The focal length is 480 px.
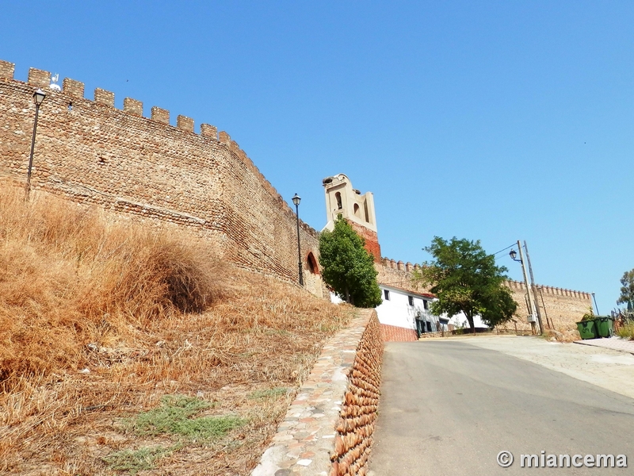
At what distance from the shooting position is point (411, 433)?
20.5 ft

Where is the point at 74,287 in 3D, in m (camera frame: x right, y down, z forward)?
(-4.07, 0.83, 8.06)

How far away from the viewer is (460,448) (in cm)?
561

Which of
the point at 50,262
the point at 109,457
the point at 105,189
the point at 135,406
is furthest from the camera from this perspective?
the point at 105,189

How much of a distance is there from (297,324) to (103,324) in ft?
12.2

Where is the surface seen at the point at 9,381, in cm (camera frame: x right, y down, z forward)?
(-363, 169, 568)

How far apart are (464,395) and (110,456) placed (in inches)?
228

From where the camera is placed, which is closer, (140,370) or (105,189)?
(140,370)

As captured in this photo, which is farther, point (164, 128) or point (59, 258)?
point (164, 128)

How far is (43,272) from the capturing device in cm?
789

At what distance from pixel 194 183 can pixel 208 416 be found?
13520 millimetres

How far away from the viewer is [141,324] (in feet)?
27.7

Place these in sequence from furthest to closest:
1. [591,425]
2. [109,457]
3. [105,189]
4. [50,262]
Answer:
[105,189] > [50,262] > [591,425] > [109,457]

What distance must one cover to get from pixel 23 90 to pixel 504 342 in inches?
742

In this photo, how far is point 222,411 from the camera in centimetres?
535

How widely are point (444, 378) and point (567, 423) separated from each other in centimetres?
313

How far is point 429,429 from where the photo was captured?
6336mm

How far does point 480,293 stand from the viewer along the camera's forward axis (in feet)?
98.6

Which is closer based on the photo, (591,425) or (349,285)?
(591,425)

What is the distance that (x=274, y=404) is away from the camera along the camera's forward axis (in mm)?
5352

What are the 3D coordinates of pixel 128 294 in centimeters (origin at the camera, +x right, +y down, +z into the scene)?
(-347, 105, 888)

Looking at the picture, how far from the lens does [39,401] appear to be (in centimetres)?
518

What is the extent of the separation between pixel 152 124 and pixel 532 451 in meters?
16.2
